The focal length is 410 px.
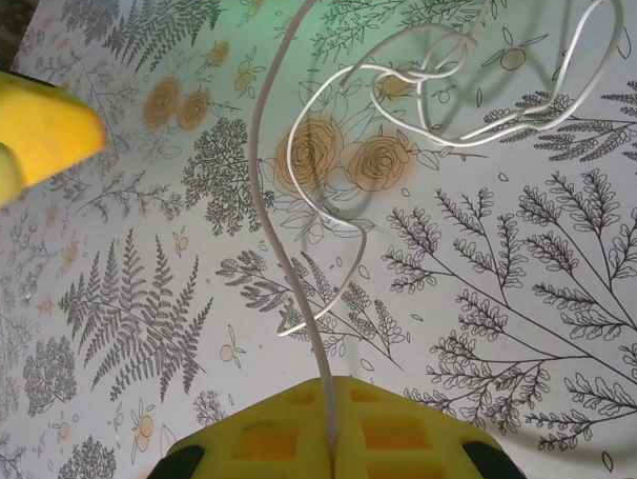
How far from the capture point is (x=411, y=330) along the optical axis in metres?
0.15

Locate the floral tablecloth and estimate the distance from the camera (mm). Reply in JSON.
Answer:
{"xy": [534, 337], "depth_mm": 130}

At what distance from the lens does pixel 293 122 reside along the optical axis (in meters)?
0.21

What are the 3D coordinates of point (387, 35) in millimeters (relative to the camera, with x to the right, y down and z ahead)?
(33, -97, 194)

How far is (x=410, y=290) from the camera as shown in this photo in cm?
15.7

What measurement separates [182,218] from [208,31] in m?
0.14

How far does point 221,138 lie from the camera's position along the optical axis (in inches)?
9.57

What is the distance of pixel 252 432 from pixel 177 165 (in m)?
0.22

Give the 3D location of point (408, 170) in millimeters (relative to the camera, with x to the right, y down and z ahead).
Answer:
(37, -29, 170)

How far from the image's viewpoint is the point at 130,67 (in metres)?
0.33

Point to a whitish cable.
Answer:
(328,392)

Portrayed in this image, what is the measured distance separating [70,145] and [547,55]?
0.19 m

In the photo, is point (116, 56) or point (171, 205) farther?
point (116, 56)

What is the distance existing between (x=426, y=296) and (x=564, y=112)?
0.264ft

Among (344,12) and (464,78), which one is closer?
(464,78)

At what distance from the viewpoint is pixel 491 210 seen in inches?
5.80

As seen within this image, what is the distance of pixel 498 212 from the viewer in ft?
0.48

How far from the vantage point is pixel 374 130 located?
0.604 feet

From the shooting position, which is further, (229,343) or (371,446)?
(229,343)
